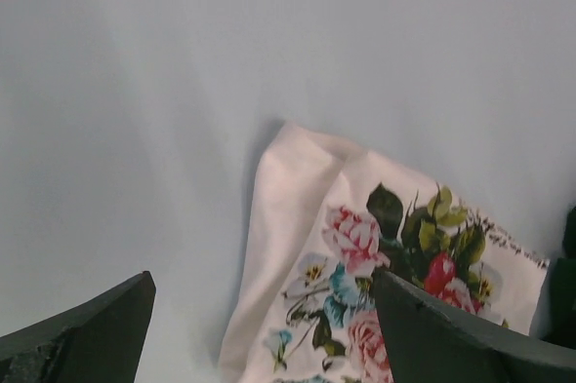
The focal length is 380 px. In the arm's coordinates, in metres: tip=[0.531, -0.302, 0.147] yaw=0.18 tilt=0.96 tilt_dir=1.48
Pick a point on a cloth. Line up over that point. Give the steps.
Cloth: pixel (340, 213)
Going straight down, the gripper lands at: (200, 267)
Gap right in the image ≈ 0.082 m
Gap up in the image ≈ 0.036 m
Image right, in the arm's axes = (cos(yaw), sin(yaw)) = (cos(0.18), sin(0.18)) = (0.984, 0.179)
Image up, in the arm's axes = (-sin(yaw), cos(yaw)) = (-0.179, 0.984)
Move = gap right × image right + gap up × image up = 0.082 × (0.984, 0.179) + 0.036 × (-0.179, 0.984) = (0.074, 0.050) m
Target = tip + move = (0.531, -0.302) + (0.074, 0.050) = (0.605, -0.252) m
Length of the move = √(0.074² + 0.050²) = 0.089 m
Lined up to begin with (within 0.02 m)? 0.089 ≥ 0.02, so no
